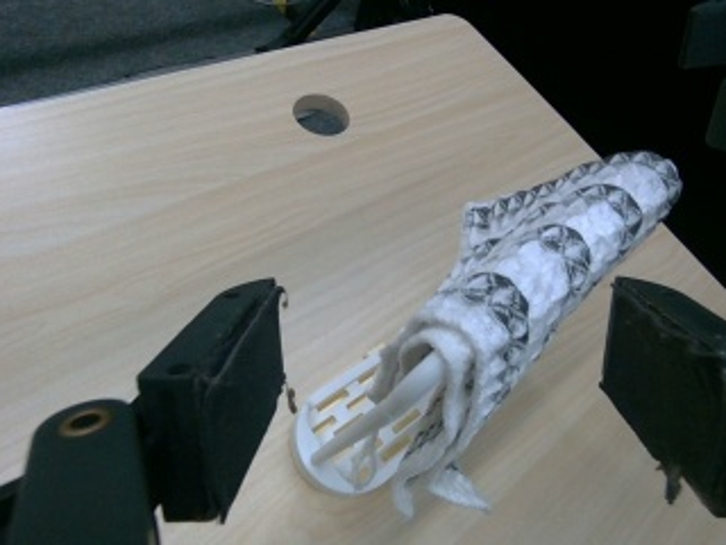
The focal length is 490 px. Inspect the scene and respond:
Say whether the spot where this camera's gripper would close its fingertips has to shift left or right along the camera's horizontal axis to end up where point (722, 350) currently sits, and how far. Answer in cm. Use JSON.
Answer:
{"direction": "right", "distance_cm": 3.1}

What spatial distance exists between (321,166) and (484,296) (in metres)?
0.29

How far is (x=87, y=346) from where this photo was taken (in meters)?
0.30

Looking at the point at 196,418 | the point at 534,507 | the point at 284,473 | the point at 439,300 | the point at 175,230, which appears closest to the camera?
the point at 196,418

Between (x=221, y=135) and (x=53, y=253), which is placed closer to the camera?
(x=53, y=253)

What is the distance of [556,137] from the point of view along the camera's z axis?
0.50 meters

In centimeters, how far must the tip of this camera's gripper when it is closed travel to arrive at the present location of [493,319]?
3.0

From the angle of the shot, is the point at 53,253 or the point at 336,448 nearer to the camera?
the point at 336,448

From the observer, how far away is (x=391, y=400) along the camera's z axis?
14.4 centimetres

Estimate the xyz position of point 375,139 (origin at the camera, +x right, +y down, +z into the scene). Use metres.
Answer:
(0.012, -0.117, 0.436)

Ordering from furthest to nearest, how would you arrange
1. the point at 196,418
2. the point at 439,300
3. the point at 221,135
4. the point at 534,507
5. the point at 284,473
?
the point at 221,135
the point at 534,507
the point at 284,473
the point at 439,300
the point at 196,418

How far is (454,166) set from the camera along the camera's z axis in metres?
0.44

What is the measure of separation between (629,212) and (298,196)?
264mm

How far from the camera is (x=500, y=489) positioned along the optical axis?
31.2 centimetres

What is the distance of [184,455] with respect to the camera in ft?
0.23

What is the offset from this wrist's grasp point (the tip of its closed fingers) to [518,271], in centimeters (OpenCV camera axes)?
(2.8, -0.8, 3.4)

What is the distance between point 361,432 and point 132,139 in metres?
0.30

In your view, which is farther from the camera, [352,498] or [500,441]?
[500,441]

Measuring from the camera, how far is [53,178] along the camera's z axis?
0.35 metres

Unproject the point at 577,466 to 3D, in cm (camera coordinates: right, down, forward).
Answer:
(15.0, 13.6, 33.1)

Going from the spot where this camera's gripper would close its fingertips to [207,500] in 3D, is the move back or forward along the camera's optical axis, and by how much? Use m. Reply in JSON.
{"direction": "back", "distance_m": 0.042}

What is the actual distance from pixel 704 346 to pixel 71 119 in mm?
419

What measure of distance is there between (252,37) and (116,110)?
1.13 metres

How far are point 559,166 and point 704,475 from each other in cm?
45.7

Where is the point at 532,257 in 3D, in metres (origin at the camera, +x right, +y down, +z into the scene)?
(0.053, -0.005, 0.151)

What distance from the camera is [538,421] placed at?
34.0 cm

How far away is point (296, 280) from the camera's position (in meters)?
0.35
